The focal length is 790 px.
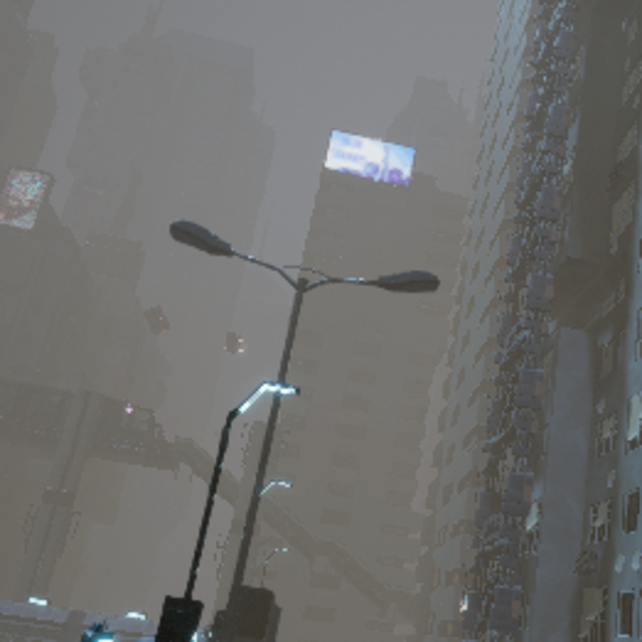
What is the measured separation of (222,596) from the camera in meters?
59.9

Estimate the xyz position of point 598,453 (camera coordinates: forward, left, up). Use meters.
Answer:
(26.45, -9.94, -4.74)

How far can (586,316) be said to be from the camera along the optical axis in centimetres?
3162

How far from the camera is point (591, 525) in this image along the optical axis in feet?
84.1

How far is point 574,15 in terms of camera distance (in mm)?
34916

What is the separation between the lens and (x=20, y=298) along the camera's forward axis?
272 feet

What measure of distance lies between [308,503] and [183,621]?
64338 mm

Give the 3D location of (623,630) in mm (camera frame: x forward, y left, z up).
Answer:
(21365, -8905, -9107)

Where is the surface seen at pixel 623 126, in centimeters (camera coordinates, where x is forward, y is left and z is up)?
(3105, -1242, 784)

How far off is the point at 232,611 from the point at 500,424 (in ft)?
47.0

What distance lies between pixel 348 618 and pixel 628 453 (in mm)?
54409

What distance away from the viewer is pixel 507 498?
26.8 m

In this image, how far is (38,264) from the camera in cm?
8411

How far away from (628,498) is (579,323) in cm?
1015

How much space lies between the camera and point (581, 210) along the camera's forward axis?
101ft

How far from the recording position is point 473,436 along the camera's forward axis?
51356 mm

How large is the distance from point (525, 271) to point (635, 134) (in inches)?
290

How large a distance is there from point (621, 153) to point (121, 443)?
47.8m
